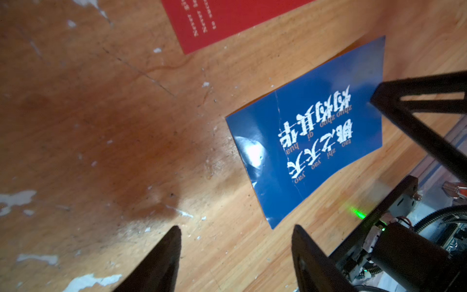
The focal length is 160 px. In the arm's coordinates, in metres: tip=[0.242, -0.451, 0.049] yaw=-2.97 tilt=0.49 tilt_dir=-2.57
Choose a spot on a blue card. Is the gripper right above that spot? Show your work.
Blue card: at (310, 128)
Where the gripper would land: (217, 206)
Gap right in the picture ~ 0.081 m
Gap up in the picture ~ 0.047 m
Picture right, in the arm's axes = (cos(yaw), sin(yaw)) = (cos(-2.97), sin(-2.97)) = (-0.985, -0.171)
Picture up, in the arm's axes = (-sin(yaw), cos(yaw)) = (0.171, -0.985)
Move = gap right * picture right + gap up * picture up = 0.081 * (-0.985, -0.171) + 0.047 * (0.171, -0.985) = (-0.072, -0.060) m
Goal = tip + move = (0.242, -0.451) + (-0.072, -0.060) = (0.170, -0.511) m
Length of the move = sqrt((-0.072)**2 + (-0.060)**2) = 0.094 m
Lined up (within 0.02 m)? 0.094 >= 0.02, so no
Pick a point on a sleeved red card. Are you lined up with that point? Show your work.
Sleeved red card: at (205, 21)
Where the gripper would land: (217, 206)
Gap right in the picture ~ -0.005 m
Gap up in the picture ~ 0.107 m
Picture right, in the arm's axes = (cos(yaw), sin(yaw)) = (cos(-2.97), sin(-2.97)) = (-0.985, -0.171)
Picture up, in the arm's axes = (-sin(yaw), cos(yaw)) = (0.171, -0.985)
Move = gap right * picture right + gap up * picture up = -0.005 * (-0.985, -0.171) + 0.107 * (0.171, -0.985) = (0.023, -0.105) m
Goal = tip + move = (0.242, -0.451) + (0.023, -0.105) = (0.265, -0.556) m
Length of the move = sqrt(0.023**2 + (-0.105)**2) = 0.107 m
Lined up (within 0.02 m)? 0.107 >= 0.02, so no
